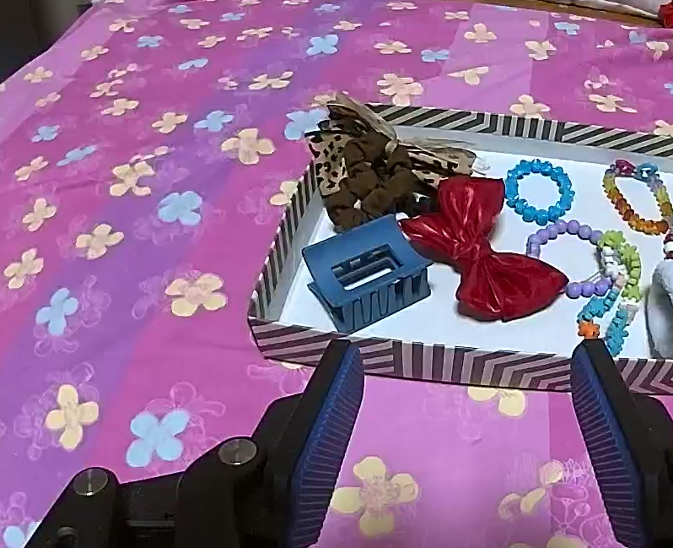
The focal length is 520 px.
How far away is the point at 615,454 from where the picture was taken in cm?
7.8

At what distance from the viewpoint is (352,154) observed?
0.36 m

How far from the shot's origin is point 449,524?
0.730 feet

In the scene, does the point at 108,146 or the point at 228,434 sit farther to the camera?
the point at 108,146

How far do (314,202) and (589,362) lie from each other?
282 mm

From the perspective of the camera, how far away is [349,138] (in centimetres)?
38.1

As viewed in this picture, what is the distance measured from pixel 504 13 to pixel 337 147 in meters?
0.45

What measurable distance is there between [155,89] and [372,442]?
47.9cm

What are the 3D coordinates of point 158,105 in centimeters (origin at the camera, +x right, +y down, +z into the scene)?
(-20.3, -17.5, 52.8)

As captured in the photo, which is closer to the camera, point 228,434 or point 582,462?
point 582,462

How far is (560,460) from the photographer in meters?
0.23

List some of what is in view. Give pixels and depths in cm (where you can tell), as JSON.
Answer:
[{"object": "blue bead bracelet", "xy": [539, 192]}, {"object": "flowered bedspread", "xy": [72, 241], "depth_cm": 38.7}, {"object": "striped tray", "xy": [535, 367], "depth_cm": 24.3}, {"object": "leopard scrunchie", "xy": [360, 171], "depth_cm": 35.4}, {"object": "red bow", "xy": [476, 249], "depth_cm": 31.1}]

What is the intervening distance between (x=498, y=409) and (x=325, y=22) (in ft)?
1.92

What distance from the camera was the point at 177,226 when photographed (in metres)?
0.39

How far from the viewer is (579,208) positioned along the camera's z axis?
35.6 cm

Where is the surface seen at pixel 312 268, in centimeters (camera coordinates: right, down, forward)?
(-1.4, -0.3, 30.4)

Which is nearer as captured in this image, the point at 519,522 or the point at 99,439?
the point at 519,522

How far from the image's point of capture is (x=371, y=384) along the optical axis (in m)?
0.28
